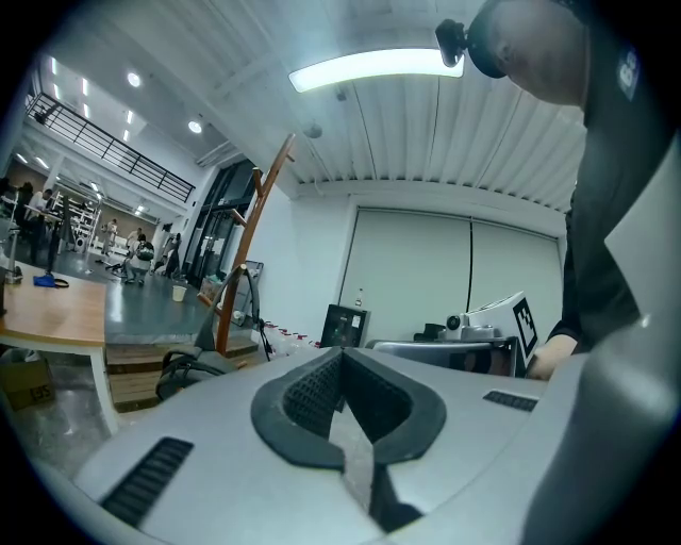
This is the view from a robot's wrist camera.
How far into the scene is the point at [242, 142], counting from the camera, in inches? That's 58.1 inches.
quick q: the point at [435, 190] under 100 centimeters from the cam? No
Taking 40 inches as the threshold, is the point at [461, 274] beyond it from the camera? Yes
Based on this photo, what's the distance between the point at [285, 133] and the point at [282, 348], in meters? I get 2.847 meters.
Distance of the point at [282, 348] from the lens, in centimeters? It's about 204.7 centimeters away.
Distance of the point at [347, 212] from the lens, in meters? Roughly 2.383 meters.
